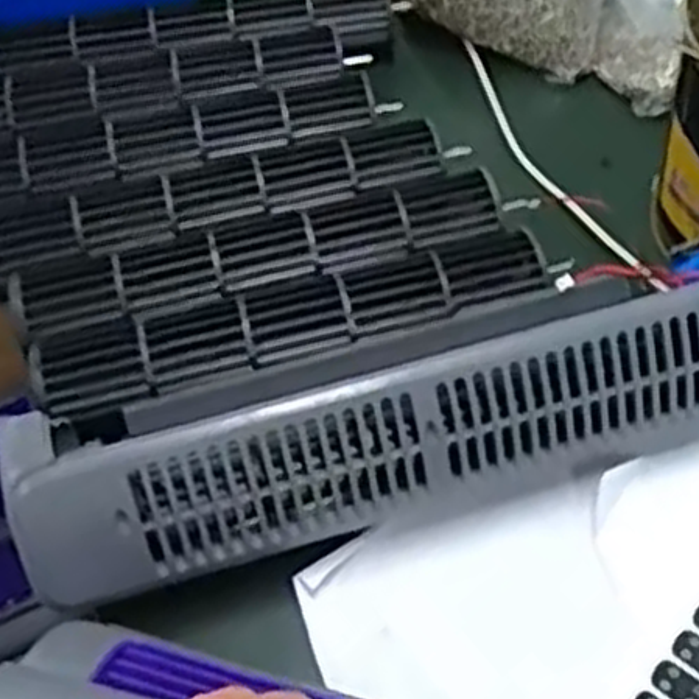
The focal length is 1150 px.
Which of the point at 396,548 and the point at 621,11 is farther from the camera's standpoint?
the point at 621,11

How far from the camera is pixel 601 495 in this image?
18.34 inches

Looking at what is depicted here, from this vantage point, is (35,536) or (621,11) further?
(621,11)

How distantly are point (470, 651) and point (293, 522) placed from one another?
3.22 inches

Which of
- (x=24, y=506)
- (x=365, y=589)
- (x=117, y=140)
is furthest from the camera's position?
(x=117, y=140)

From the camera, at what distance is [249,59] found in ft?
1.958

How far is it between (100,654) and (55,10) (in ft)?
1.237

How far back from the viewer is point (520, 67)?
64.4cm

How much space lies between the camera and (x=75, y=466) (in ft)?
1.344

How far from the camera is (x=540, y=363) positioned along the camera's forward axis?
0.432m

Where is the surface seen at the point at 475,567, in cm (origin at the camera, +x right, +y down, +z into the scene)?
(4.9, 8.4, 45.3)

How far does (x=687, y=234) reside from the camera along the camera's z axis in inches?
20.58

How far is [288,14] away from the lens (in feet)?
2.023

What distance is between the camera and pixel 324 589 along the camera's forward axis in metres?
0.455

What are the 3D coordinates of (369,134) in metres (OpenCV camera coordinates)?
(0.010, -0.106, 0.559)

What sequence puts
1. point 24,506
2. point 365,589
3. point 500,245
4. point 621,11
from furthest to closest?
point 621,11
point 500,245
point 365,589
point 24,506

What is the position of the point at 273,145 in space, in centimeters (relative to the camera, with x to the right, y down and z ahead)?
(-3.7, -10.1, 55.9)

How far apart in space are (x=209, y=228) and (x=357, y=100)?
0.358 ft

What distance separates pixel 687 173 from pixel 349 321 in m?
0.166

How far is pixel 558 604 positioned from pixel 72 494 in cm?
18.5

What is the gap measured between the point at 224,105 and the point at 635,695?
33.9 centimetres

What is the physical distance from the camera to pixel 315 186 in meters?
0.542

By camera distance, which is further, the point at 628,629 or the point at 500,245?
the point at 500,245
